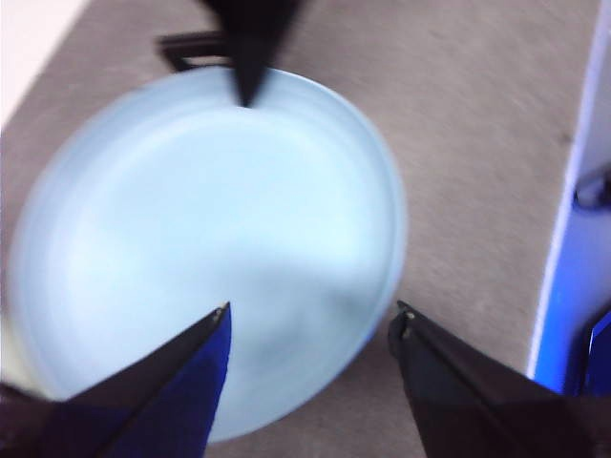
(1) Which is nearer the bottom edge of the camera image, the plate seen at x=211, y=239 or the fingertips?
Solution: The fingertips are closer to the bottom edge than the plate seen at x=211, y=239.
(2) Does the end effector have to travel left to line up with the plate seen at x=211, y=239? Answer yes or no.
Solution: Yes
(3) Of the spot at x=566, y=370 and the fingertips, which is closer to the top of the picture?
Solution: The fingertips are closer to the top edge than the spot at x=566, y=370.
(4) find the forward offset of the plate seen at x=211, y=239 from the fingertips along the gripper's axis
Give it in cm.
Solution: Around 11.2 centimeters to go.
